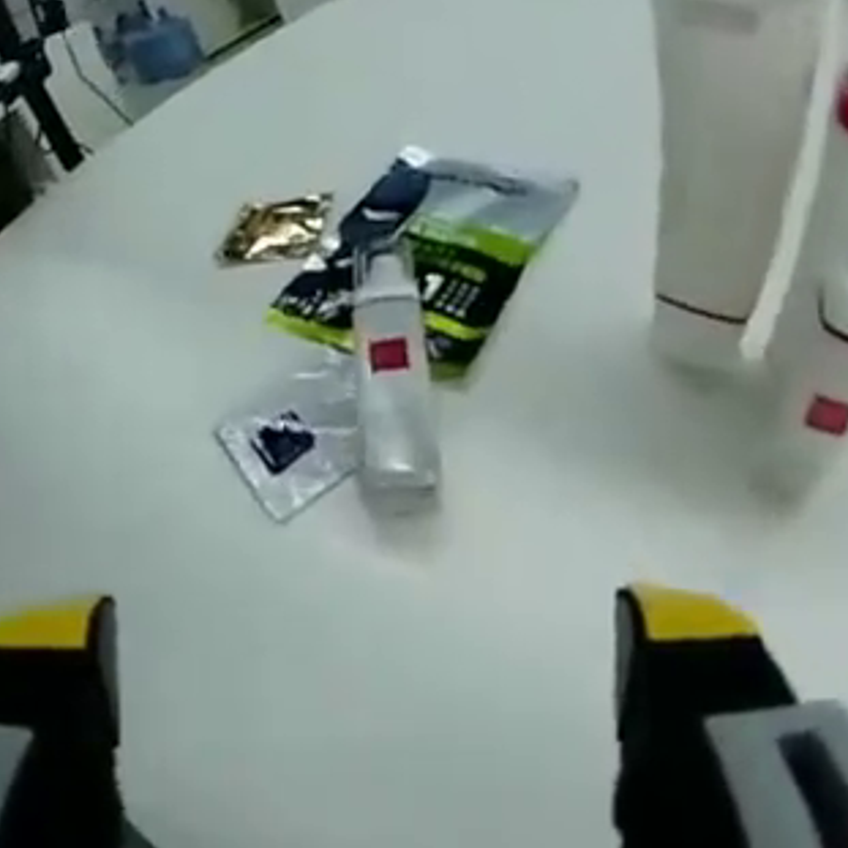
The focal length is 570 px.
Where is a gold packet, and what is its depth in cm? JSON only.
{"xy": [271, 233], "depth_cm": 34.1}
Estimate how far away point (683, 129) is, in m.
0.144
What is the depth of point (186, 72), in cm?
319.0
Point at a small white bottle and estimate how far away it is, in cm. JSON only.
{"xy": [399, 415], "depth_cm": 19.1}
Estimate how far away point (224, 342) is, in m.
0.284
